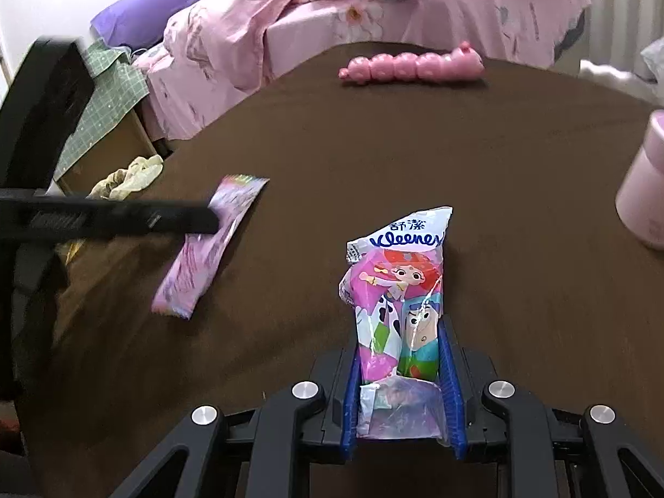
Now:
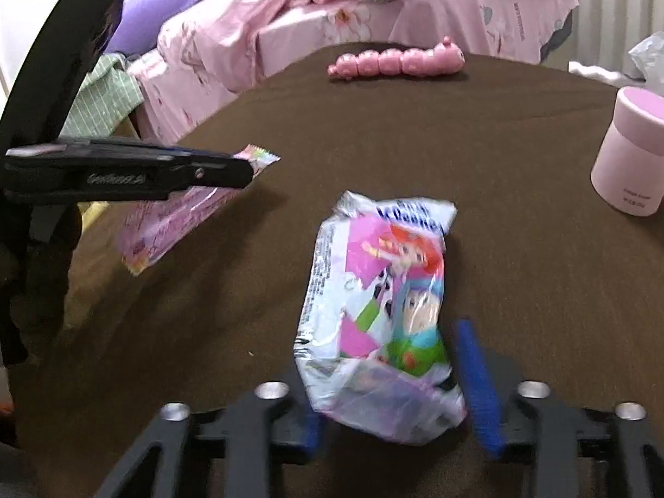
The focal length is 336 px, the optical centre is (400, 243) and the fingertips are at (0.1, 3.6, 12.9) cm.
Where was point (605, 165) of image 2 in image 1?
[631, 194]
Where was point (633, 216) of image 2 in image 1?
[656, 248]
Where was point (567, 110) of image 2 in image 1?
[589, 126]
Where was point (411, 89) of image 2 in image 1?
[427, 96]
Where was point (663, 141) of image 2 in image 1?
out of view
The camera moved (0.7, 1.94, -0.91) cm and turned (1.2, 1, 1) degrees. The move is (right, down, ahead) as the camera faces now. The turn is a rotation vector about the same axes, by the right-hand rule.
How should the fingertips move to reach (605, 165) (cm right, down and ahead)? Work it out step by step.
Match in image 1: (631, 194)
Lens distortion: too large to triangulate
Depth by eye: about 17.6 cm
Right of the camera: about 12.7 cm
Down from the camera: about -4.9 cm
From the fingertips = (right, down, depth) - fingertips = (12.7, -4.9, 17.6) - (0.1, 3.6, 12.9) = (12.6, -8.5, 4.7) cm
Would the fingertips close on that exact spot? no
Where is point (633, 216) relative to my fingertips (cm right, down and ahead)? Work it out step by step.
Match in image 1: (656, 248)
Lens distortion: too large to triangulate
Depth by eye: about 17.0 cm
Right of the camera: about 14.3 cm
Down from the camera: about -1.7 cm
From the fingertips = (right, down, depth) - fingertips = (14.3, -1.7, 17.0) - (0.1, 3.6, 12.9) = (14.2, -5.3, 4.1) cm
Would the fingertips close on that exact spot? no
